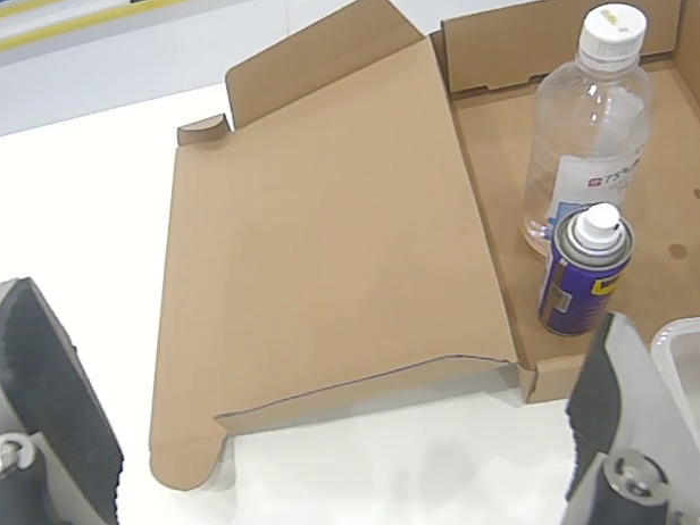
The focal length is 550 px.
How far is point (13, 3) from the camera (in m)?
2.42
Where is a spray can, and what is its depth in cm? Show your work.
Location: (590, 256)
Edge pixels: (549, 262), (619, 275)
Apparent span = sqrt((619 - 549)^2 + (275 - 262)^2) = 71 px
Real span ≈ 3.9 cm
Depth = focal length * real span / apparent span = 550 * 3.9 / 71 = 30.2 cm
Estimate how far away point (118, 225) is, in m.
0.53
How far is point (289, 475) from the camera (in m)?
0.38
